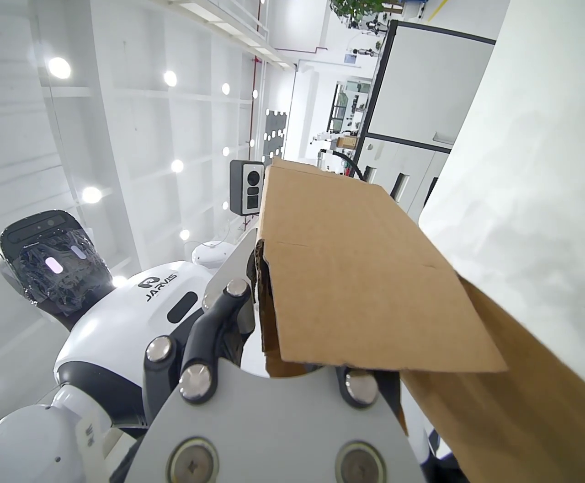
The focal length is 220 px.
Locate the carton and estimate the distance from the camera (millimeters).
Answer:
[347,274], 87 millimeters

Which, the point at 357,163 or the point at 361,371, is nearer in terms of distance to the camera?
the point at 361,371

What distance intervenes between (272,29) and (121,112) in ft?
16.313

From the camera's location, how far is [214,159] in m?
5.275

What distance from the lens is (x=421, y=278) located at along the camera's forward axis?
0.091 m

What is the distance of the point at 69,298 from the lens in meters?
0.413

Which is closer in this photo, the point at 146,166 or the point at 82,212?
the point at 82,212

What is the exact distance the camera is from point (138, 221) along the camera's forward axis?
151.82 inches

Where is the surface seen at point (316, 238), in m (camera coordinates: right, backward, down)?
(0.013, -0.101, 0.001)

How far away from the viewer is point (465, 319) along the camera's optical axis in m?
0.080

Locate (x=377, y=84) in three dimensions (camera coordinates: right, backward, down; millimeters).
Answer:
(341, -791, -562)

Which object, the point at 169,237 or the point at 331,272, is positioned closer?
the point at 331,272

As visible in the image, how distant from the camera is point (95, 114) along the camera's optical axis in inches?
121.04

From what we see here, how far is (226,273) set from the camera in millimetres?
101

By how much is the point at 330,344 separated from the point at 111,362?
1.253ft

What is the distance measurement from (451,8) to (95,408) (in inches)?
185.62

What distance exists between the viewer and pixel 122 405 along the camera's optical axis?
302 mm

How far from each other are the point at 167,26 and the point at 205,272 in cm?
518.3
